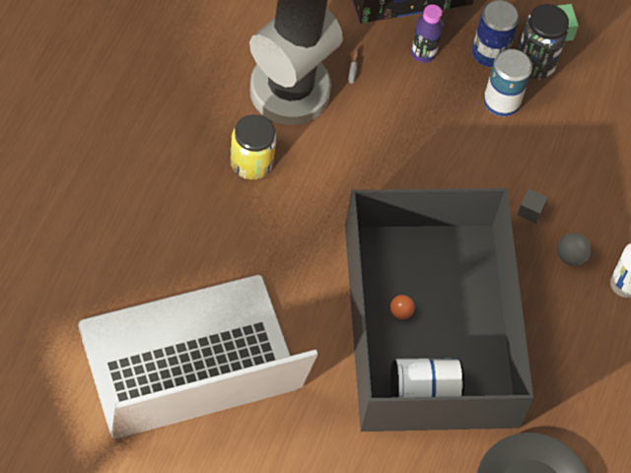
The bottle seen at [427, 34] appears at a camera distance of 3.27 metres.
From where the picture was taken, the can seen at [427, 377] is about 2.95 metres away.
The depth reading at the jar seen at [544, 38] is 3.23 metres.
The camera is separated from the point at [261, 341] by 3.03 metres.
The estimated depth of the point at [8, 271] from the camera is 3.07 metres.
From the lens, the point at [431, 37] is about 3.27 metres away.
